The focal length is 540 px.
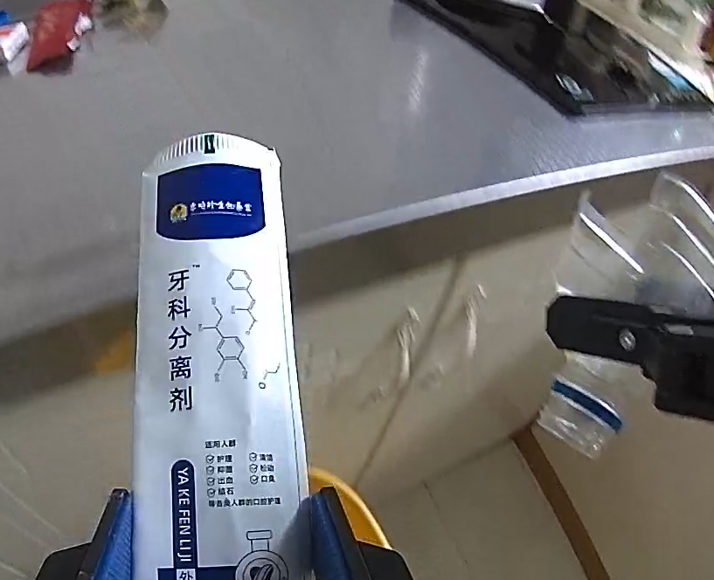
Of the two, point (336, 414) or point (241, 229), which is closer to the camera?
point (241, 229)

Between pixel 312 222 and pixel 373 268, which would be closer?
pixel 312 222

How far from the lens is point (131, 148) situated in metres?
0.27

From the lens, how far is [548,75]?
40.6cm

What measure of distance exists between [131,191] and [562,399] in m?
0.21

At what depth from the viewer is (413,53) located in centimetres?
39.4

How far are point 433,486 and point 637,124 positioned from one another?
745 mm

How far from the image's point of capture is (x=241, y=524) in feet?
0.30

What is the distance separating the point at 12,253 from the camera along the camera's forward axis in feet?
0.70

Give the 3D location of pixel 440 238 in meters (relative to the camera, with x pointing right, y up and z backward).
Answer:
(0.046, 0.028, -0.293)

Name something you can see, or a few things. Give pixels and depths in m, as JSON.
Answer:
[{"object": "white toothpaste tube", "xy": [220, 409], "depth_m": 0.105}]

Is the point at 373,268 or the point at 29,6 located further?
the point at 29,6

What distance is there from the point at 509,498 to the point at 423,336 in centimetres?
69.6

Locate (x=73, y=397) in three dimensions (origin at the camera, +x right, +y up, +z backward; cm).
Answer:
(-15.4, -5.7, -25.9)

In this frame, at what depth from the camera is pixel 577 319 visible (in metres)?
0.15

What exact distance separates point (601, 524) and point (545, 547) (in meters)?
0.13

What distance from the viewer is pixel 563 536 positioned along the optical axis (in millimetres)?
921

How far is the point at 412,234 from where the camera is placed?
275mm
